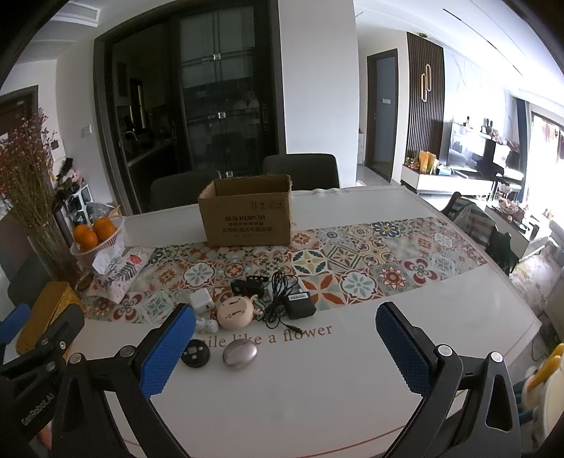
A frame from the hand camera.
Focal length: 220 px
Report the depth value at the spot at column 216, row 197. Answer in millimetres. That's 503 millimetres.
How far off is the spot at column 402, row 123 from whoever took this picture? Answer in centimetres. Approximately 230.7 centimetres.
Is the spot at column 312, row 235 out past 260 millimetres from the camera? Yes.
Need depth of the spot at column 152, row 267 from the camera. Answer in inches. Roughly 20.9 inches.
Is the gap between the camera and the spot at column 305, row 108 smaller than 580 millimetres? No.
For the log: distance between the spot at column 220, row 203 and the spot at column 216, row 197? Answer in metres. approx 0.018 metres
